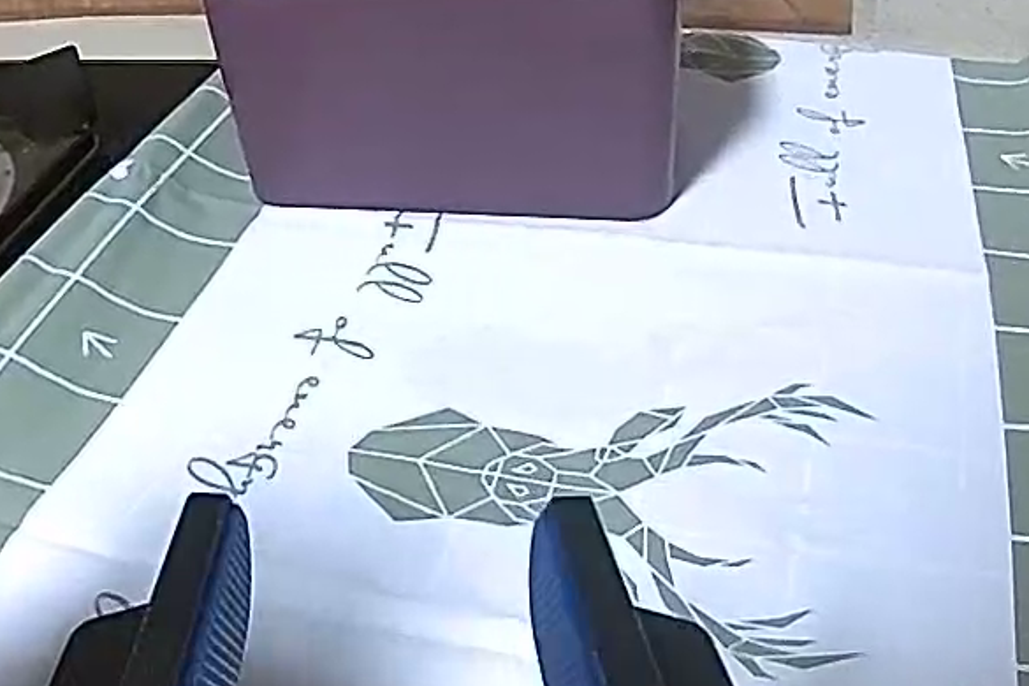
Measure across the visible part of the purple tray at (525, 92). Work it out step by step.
True size ≈ 18.0 cm
Edges: (218, 58), (676, 58)
Apparent size = 676 - 218 = 458 px
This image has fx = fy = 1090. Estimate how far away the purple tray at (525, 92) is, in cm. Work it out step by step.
Distance from the camera = focal length · true size / apparent size = 1090 · 18.0 / 458 = 42.8 cm
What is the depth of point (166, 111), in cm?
54.4
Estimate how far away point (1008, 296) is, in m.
0.35
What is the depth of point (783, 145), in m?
0.46
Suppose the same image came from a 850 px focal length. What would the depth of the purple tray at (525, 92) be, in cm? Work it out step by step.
Distance from the camera = focal length · true size / apparent size = 850 · 18.0 / 458 = 33.4 cm
